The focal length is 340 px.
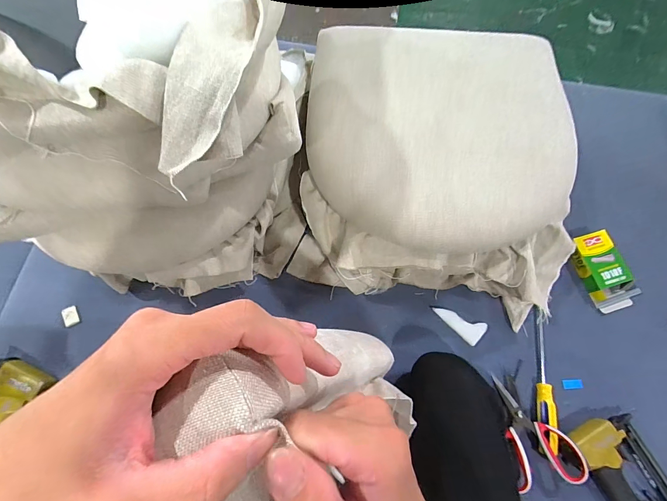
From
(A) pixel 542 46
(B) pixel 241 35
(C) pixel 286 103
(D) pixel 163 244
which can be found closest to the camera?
(B) pixel 241 35

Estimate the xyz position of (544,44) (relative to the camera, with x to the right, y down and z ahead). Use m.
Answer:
(0.418, -0.408, 0.669)

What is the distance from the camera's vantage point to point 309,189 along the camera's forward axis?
58.0cm

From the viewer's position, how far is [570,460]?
0.562 m

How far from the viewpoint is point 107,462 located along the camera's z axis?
4.91 inches

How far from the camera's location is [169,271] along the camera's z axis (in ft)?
1.797

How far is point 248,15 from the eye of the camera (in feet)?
1.031

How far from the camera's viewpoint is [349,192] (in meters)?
0.513

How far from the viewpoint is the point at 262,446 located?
0.463 ft

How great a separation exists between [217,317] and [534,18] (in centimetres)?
289.6

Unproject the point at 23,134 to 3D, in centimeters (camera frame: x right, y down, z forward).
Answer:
(-28.4, -10.6, 30.8)

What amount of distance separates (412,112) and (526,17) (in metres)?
2.398

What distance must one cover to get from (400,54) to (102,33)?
0.461 meters

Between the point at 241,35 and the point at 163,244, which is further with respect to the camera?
the point at 163,244

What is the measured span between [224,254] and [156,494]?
1.524 feet

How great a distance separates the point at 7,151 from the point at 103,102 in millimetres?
163

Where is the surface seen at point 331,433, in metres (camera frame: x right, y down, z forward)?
(-0.001, 0.083, 0.152)

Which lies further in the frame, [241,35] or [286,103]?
[286,103]

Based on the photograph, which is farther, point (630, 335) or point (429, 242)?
point (630, 335)

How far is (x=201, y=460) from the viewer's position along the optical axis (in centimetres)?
12.8

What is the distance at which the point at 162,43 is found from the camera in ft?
0.998

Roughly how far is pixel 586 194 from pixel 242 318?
935 mm

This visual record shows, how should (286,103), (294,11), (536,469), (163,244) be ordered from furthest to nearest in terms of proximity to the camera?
(294,11), (536,469), (163,244), (286,103)
